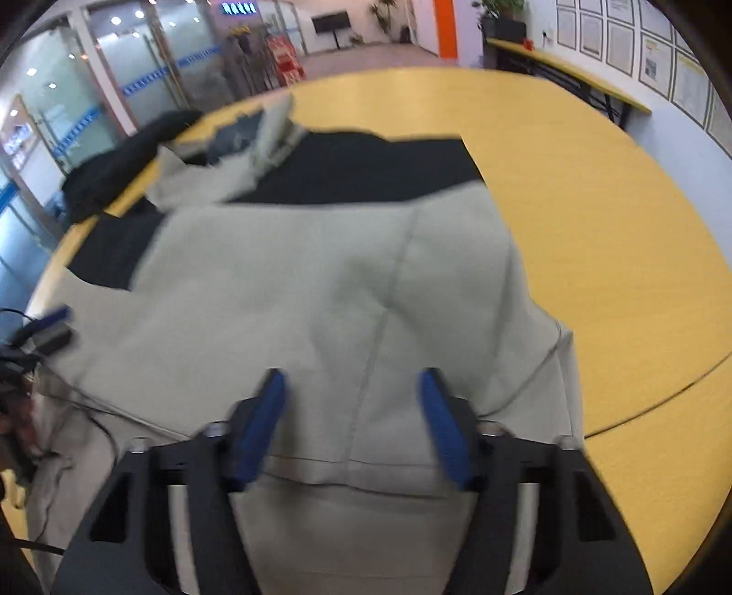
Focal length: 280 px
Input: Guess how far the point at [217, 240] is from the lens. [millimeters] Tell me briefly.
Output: Looks like 165 mm.
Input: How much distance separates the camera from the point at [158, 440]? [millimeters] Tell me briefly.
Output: Estimated at 109 mm.
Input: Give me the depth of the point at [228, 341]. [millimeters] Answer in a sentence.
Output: I'd estimate 132 mm.
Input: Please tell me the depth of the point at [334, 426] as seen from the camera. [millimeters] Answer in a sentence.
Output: The point at [334, 426] sits about 110 mm away.
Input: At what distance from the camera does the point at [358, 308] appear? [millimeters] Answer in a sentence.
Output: The depth is 124 mm.
